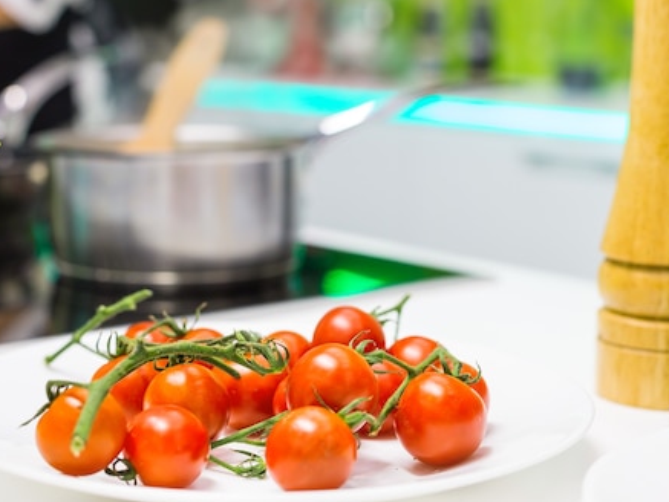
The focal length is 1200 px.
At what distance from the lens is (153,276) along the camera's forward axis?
45.6 inches

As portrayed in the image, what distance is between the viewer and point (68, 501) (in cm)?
62

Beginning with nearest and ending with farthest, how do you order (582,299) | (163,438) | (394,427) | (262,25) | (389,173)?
(163,438), (394,427), (582,299), (389,173), (262,25)

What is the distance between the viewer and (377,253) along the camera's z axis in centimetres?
139

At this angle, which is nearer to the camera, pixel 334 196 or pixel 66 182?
pixel 66 182

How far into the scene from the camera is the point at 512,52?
10.8ft

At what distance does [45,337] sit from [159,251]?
187 mm

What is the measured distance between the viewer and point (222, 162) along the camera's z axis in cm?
113

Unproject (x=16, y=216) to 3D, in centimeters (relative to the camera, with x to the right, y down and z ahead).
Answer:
(-35, -4, 132)

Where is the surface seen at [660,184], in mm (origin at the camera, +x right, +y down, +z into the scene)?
(213, -44, 782)

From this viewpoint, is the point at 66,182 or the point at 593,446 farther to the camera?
the point at 66,182

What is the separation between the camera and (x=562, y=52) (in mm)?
2928

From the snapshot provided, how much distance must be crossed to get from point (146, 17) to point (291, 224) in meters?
2.65

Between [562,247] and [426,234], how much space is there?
1.35ft

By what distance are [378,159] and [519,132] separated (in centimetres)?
40

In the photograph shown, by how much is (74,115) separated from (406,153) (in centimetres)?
85

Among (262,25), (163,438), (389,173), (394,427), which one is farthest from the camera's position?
(262,25)

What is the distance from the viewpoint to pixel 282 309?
43.2 inches

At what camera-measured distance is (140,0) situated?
3.71 metres

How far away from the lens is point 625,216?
0.80 meters

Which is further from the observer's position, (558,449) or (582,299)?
(582,299)

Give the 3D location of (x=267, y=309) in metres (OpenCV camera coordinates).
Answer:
(-0.06, 0.05, 1.09)

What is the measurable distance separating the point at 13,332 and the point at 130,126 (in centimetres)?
50
